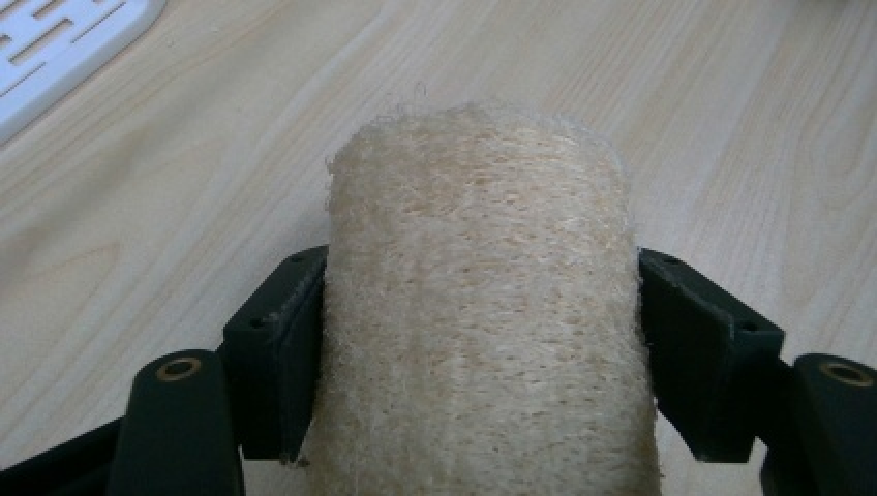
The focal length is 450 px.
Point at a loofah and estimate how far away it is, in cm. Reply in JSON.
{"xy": [485, 393], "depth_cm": 5.3}
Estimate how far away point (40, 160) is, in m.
0.13
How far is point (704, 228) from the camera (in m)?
0.14
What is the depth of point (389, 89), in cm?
14.6
